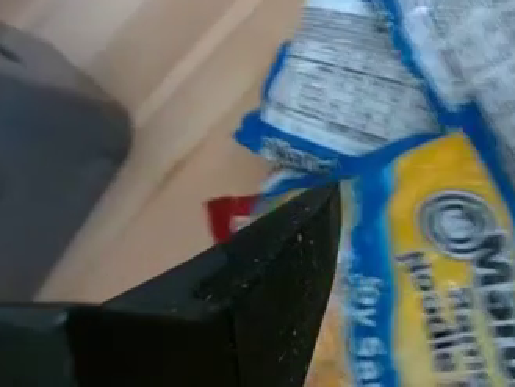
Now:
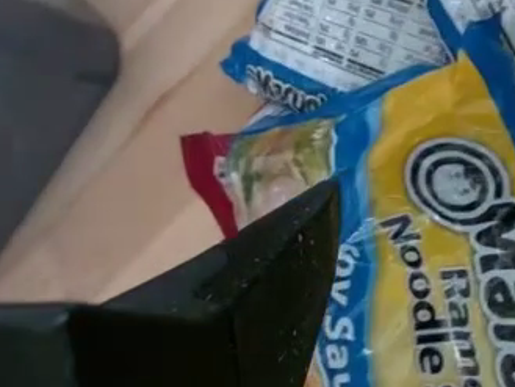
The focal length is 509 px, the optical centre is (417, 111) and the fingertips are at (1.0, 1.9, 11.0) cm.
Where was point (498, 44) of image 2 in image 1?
[480, 119]
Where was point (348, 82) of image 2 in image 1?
[355, 148]
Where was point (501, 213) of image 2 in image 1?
[493, 242]
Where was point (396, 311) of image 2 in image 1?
[415, 327]
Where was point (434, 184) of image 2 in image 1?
[440, 224]
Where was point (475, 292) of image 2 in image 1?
[477, 303]
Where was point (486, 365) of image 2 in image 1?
[489, 358]
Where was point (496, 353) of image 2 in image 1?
[496, 347]
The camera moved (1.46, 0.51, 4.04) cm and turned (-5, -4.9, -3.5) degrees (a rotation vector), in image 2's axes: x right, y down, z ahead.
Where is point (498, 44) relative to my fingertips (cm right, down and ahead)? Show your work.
Match in image 1: (480, 119)
Lens distortion: small
Without the rotation = (480, 119) rotated by (5, 4.9, 3.5) degrees = (526, 80)
Parallax in y = 80 - 44 = 36 px
Pixels from centre = 80 - 111 = -31 px
Depth = (focal length · move down - pixels from centre · move ahead) / parallax = (509 · 0.51 - (-31) · 4.04) / 36 = (259.59 - (-125.24)) / 36 = 384.83 / 36 = 10.7 cm
Right of the camera = (x - centre x) · depth / focal length = (498 - 417) · 10.7 / 509 = 1.7 cm
Down from the camera = (y - centre y) · depth / focal length = (44 - 111) · 10.7 / 509 = -1.4 cm
From the fingertips = (right, down, depth) - fingertips = (1.7, -1.4, 10.7) - (1.0, 1.9, 11.0) = (0.7, -3.3, -0.3) cm
Would closing now pinch that exact spot? no
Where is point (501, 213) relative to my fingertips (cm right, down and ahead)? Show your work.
Match in image 1: (493, 242)
Lens distortion: small
Without the rotation = (493, 242) rotated by (5, 4.9, 3.5) degrees = (529, 203)
Parallax in x = 529 - 501 = 28 px
Pixels from centre = 529 - 417 = 112 px
Depth = (focal length · move right - pixels from centre · move ahead) / parallax = (509 · 1.46 - 112 · 4.04) / 28 = (743.14 - 452.48) / 28 = 290.66 / 28 = 10.4 cm
Right of the camera = (x - centre x) · depth / focal length = (501 - 417) · 10.4 / 509 = 1.7 cm
Down from the camera = (y - centre y) · depth / focal length = (213 - 111) · 10.4 / 509 = 2.1 cm
From the fingertips = (right, down, depth) - fingertips = (1.7, 2.1, 10.4) - (1.0, 1.9, 11.0) = (0.7, 0.2, -0.6) cm
Would closing now pinch that exact spot? yes
